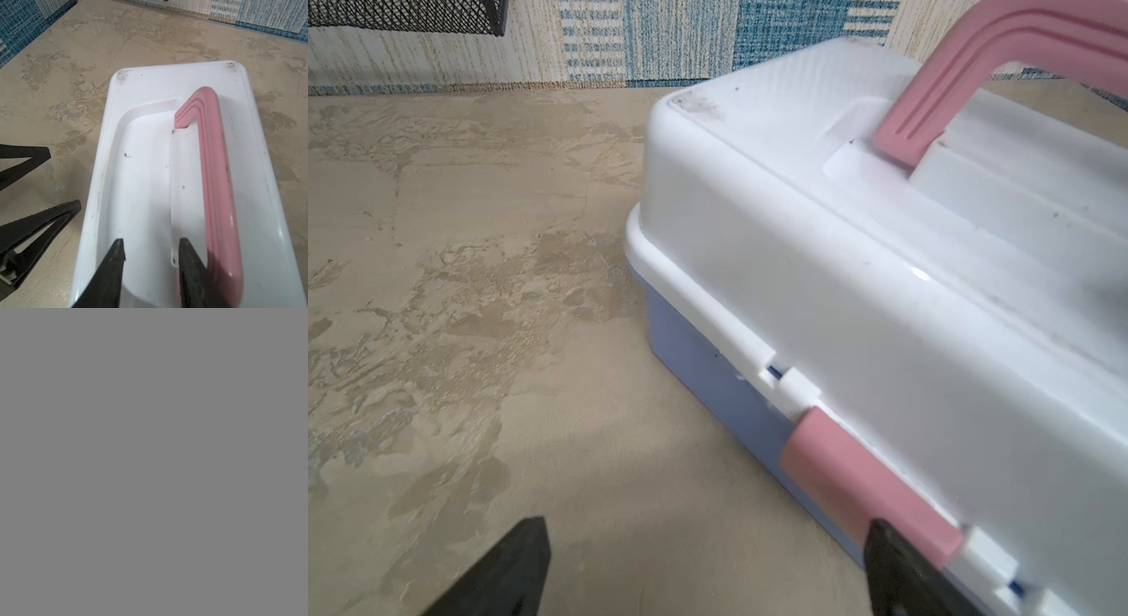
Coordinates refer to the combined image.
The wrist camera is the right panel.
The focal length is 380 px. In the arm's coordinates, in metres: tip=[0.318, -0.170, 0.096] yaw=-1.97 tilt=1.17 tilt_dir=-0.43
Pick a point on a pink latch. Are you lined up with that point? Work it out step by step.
Pink latch: at (856, 467)
Where the gripper would land if it went straight down: (683, 593)
Error right in the picture ≈ 0.045 m
Error up in the picture ≈ 0.019 m
Picture right, in the arm's axes = (cos(yaw), sin(yaw)) = (cos(-1.97), sin(-1.97)) = (-0.389, -0.921)
Picture up, in the arm's axes = (-sin(yaw), cos(yaw)) = (0.921, -0.389)
Move = error right · picture right + error up · picture up = 0.045 · (-0.389, -0.921) + 0.019 · (0.921, -0.389) = (0.000, -0.049) m
New position = tip + move = (0.318, -0.170) + (0.000, -0.049) = (0.318, -0.219) m
Distance to move = √(0.000² + (-0.049)²) = 0.049 m
Lined up (within 0.02 m)? 0.049 ≥ 0.02, so no
